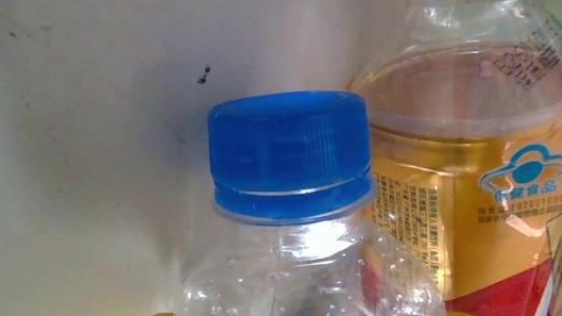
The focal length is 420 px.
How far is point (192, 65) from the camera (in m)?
0.080
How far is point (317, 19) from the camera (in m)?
0.096
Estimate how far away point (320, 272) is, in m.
0.078
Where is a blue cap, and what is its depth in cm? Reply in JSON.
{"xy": [289, 153], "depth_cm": 6.9}
